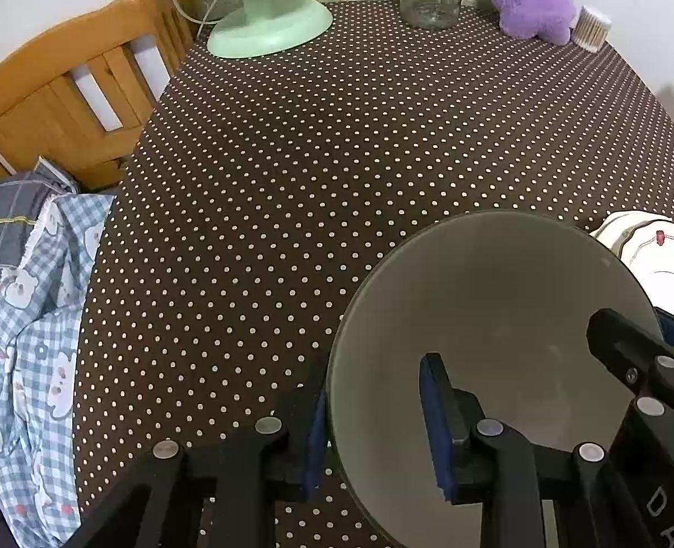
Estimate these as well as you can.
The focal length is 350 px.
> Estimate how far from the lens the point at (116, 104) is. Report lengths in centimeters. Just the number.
51.3
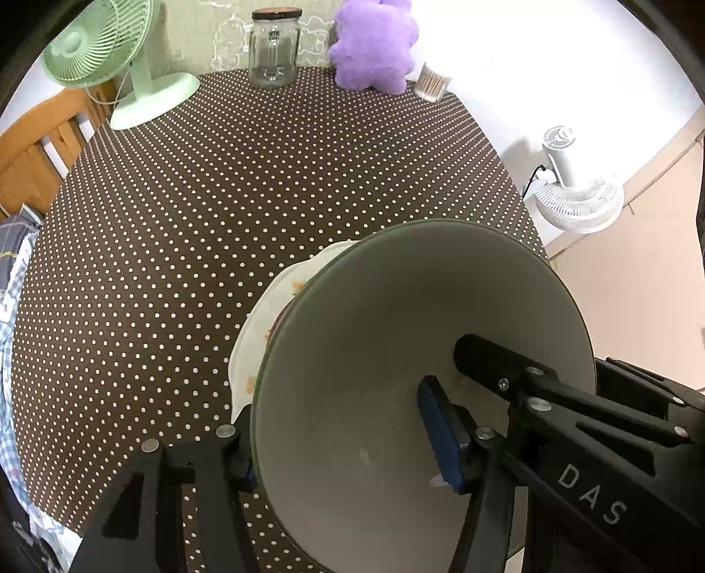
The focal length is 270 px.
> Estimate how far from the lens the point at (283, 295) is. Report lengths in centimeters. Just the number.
15.5
